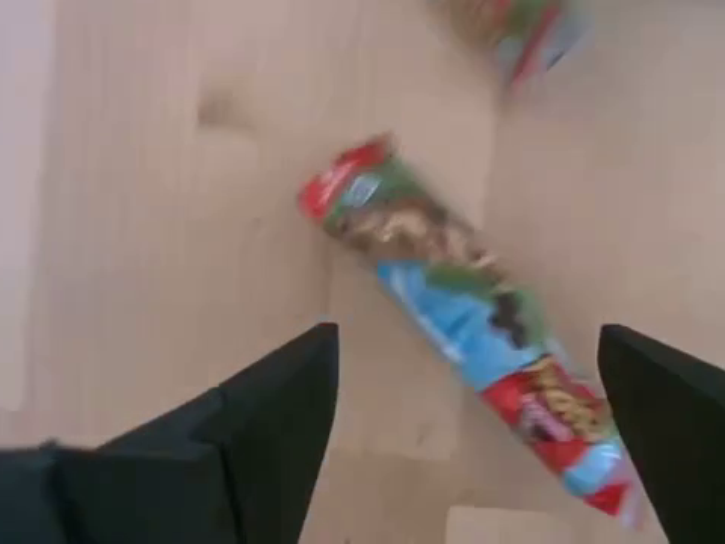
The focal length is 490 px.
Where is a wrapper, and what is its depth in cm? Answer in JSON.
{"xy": [367, 201], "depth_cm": 13.8}
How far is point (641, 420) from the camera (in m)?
0.09
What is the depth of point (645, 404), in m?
0.09
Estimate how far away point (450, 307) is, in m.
0.14
